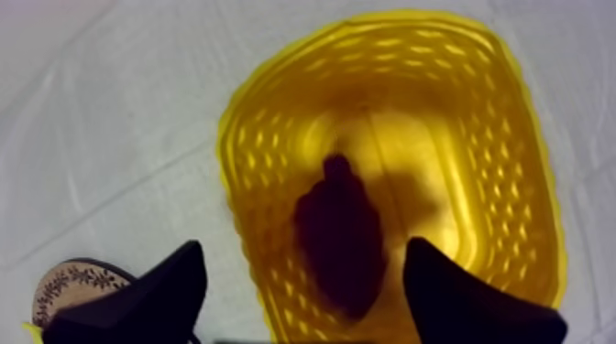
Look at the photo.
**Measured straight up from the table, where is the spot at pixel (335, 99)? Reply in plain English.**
Measured up from the table, the spot at pixel (335, 99) is at 0.6 inches.

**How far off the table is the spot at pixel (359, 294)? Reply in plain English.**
Relative to the table, the height of the spot at pixel (359, 294) is 0.8 inches.

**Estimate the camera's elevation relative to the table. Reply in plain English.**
The lens's height over the table is 11.5 inches.

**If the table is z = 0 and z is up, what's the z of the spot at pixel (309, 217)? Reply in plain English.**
Measured up from the table, the spot at pixel (309, 217) is at 1.1 inches.

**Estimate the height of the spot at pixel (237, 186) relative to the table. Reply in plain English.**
The spot at pixel (237, 186) is 4.1 inches above the table.

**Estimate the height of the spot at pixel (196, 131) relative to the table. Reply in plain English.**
Measured up from the table, the spot at pixel (196, 131) is at 0.0 inches.

